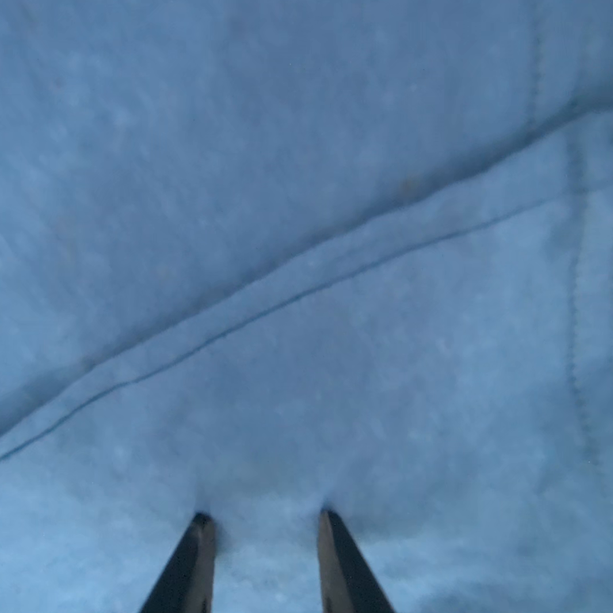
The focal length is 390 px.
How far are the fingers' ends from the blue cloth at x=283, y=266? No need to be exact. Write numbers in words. six centimetres
